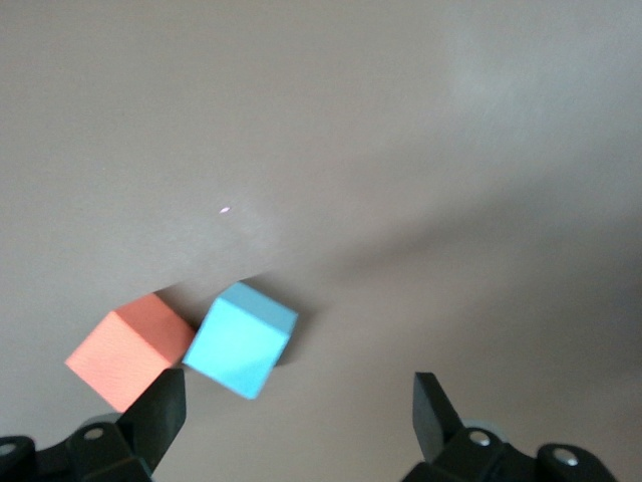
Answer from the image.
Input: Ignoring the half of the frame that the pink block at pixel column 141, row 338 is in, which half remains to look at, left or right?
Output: Right
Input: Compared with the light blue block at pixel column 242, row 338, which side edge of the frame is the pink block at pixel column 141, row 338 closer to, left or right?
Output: Left
